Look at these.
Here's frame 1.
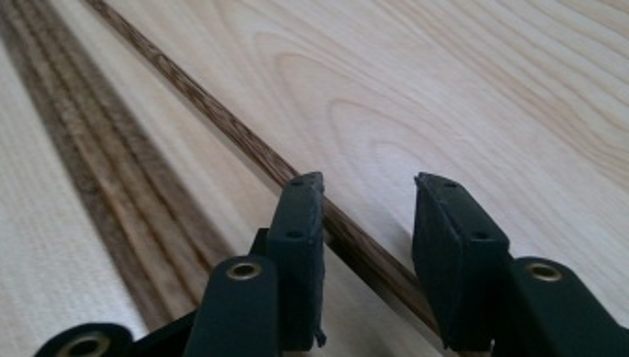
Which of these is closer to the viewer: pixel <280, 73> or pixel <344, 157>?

Pixel <344, 157>.

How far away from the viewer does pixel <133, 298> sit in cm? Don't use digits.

Eleven centimetres.

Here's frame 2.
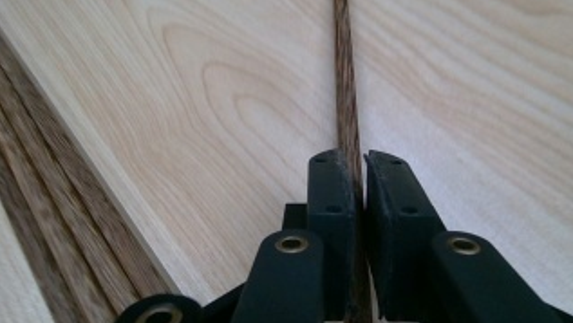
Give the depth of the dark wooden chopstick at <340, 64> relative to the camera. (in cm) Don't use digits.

Fifteen centimetres.

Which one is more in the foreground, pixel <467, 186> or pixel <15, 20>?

Pixel <467, 186>.

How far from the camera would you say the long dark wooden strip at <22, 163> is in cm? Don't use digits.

Fourteen centimetres.

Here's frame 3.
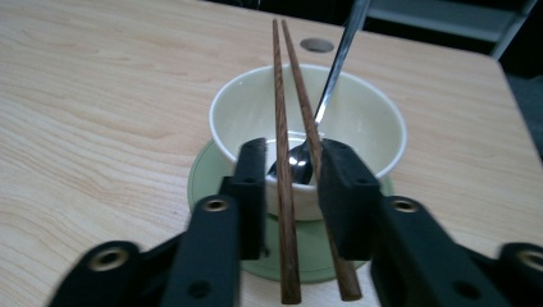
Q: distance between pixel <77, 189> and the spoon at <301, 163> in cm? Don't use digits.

Seventeen centimetres.

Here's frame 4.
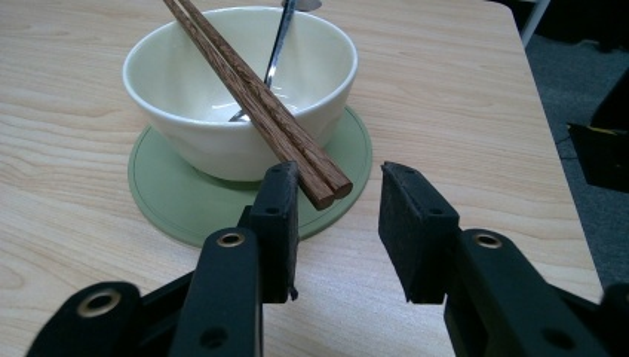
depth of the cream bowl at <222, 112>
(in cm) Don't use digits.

Twenty-three centimetres.

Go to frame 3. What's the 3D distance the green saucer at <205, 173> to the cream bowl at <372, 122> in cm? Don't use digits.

Thirteen centimetres.

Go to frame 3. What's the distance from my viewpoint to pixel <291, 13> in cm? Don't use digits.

One hundred forty-six centimetres.

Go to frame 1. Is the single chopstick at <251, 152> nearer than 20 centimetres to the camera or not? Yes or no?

Yes.

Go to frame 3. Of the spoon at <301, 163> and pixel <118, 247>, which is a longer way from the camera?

The spoon at <301, 163>.

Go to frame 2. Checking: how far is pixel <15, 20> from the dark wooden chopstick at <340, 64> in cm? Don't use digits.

Fourteen centimetres.

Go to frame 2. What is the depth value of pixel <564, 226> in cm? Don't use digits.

Eleven centimetres.

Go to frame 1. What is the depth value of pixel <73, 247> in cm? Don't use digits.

Twelve centimetres.

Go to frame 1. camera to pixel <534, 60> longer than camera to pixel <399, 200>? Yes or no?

Yes.

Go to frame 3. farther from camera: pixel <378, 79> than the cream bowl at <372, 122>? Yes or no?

Yes.

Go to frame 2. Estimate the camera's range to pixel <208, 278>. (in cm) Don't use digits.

Eleven centimetres.

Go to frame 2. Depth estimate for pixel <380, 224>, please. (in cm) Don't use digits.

Eight centimetres.

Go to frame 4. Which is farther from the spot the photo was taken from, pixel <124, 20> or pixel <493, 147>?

Pixel <124, 20>.

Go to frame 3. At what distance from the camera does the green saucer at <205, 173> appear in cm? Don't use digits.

Twenty-two centimetres.

